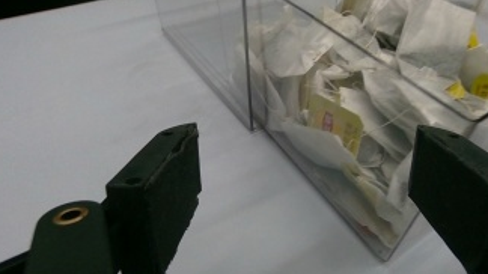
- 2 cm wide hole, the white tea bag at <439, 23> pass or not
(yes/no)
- No.
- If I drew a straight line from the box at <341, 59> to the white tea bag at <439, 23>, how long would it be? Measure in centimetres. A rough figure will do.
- 6 cm.
